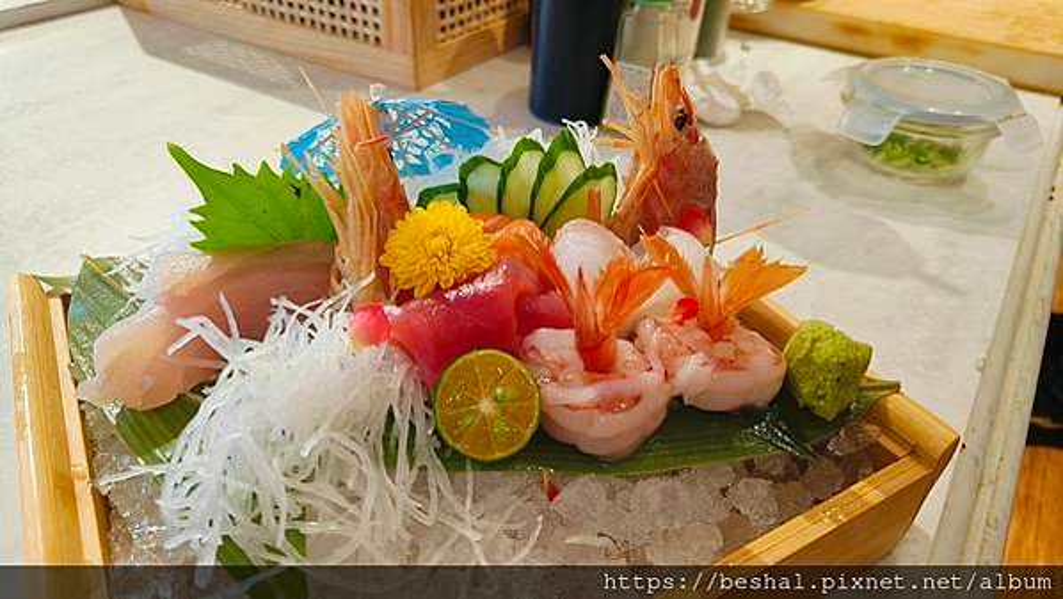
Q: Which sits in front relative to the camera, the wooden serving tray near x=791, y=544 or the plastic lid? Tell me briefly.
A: The wooden serving tray is the nearer one.
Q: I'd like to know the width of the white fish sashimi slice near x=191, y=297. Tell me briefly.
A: About 3.5 cm across.
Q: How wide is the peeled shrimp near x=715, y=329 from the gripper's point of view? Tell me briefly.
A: Approximately 4.3 cm.
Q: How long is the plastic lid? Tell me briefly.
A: Around 9.0 cm long.
